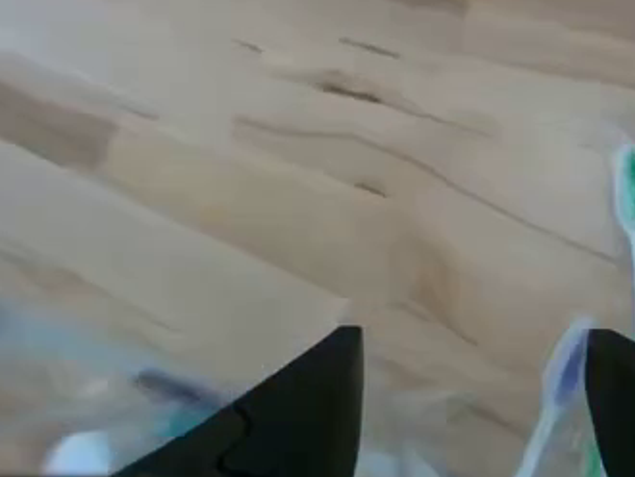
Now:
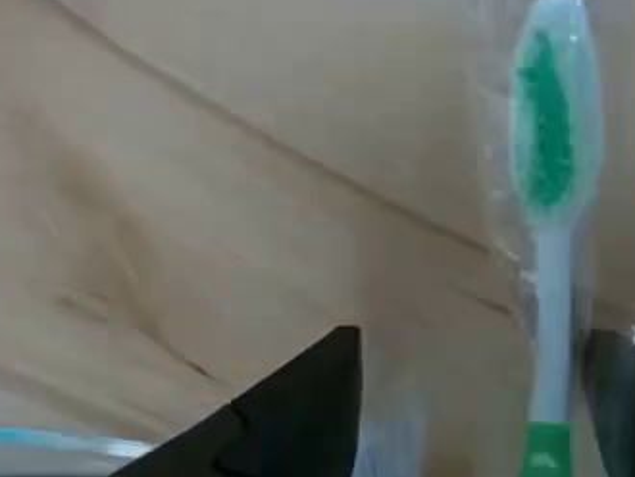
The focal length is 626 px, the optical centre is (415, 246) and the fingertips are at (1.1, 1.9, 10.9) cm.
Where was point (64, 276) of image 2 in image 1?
[403, 292]
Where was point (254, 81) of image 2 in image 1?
[513, 194]
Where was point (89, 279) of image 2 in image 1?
[417, 294]
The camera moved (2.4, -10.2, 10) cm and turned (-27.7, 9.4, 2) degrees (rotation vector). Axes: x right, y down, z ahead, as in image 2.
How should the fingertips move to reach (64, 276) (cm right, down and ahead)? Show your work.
In image 1: (403, 292)
Lens distortion: small
With the camera's turn undone = (403, 292) rotated by (27.7, -9.4, -2) degrees = (287, -26)
Disparity in y = -26 - 276 = -302 px
Pixels from centre = -26 - 246 = -272 px
Depth = (focal length · move down - pixels from centre · move ahead) / disparity = (626 · (-10.2) - (-272) · 10) / (-302) = (-6385.2 - (-2720)) / (-302) = -3665.2 / (-302) = 12.1 cm
Right of the camera = (x - centre x) · depth / focal length = (64 - 415) · 12.1 / 626 = -6.8 cm
Down from the camera = (y - centre y) · depth / focal length = (276 - 246) · 12.1 / 626 = 0.6 cm
Offset = (right, down, depth) - fingertips = (-6.8, 0.6, 12.1) - (1.1, 1.9, 10.9) = (-7.9, -1.3, 1.2) cm
Between the fingers? no
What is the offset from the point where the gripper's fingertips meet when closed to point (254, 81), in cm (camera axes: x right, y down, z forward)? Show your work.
In image 1: (513, 194)
Lens distortion: small
With the camera's turn undone = (513, 194) rotated by (27.7, -9.4, -2) degrees = (407, -152)
Disparity in y = -152 - 81 = -233 px
Pixels from centre = -152 - 246 = -398 px
Depth = (focal length · move down - pixels from centre · move ahead) / disparity = (626 · (-10.2) - (-398) · 10) / (-233) = (-6385.2 - (-3980)) / (-233) = -2405.2 / (-233) = 10.3 cm
Right of the camera = (x - centre x) · depth / focal length = (254 - 415) · 10.3 / 626 = -2.6 cm
Down from the camera = (y - centre y) · depth / focal length = (81 - 246) · 10.3 / 626 = -2.7 cm
Offset = (right, down, depth) - fingertips = (-2.6, -2.7, 10.3) - (1.1, 1.9, 10.9) = (-3.7, -4.6, -0.6) cm
Between the fingers? no
